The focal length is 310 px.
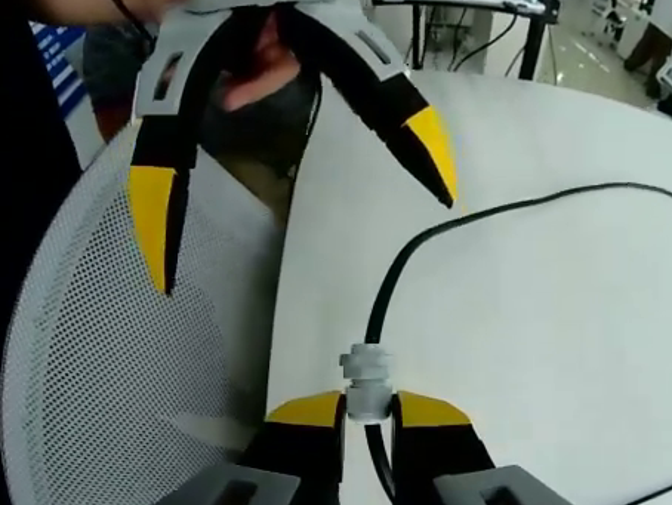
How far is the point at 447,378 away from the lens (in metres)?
0.217

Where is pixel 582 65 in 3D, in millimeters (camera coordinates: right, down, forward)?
(2384, -1822, 1933)

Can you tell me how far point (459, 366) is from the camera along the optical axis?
22.0 cm

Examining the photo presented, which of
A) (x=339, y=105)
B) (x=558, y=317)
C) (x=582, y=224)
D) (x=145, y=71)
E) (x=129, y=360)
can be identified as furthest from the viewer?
(x=339, y=105)

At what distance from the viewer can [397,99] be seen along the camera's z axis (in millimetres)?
132

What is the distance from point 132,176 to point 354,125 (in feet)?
1.056

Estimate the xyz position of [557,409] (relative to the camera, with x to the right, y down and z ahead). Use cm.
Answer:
(17.7, 13.1, 18.5)

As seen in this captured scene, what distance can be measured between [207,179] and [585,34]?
15.761ft

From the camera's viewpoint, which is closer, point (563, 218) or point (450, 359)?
point (450, 359)

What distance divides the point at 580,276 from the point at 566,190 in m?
0.113

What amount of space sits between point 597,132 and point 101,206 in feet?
2.047

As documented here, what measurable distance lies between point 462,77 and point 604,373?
1.519 ft

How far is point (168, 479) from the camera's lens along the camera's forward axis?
17.8cm

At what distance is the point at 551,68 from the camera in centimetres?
189.6

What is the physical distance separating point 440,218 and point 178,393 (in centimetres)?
28.3

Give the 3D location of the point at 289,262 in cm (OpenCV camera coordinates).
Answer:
(-4.3, 1.0, 28.6)

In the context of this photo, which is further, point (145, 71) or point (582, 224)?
point (582, 224)

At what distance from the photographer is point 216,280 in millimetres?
264

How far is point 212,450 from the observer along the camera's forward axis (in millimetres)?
211

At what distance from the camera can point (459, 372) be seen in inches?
8.58

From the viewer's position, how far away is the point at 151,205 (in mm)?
105

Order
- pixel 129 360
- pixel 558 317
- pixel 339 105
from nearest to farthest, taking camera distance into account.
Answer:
1. pixel 129 360
2. pixel 558 317
3. pixel 339 105

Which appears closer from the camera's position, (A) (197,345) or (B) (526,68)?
(A) (197,345)
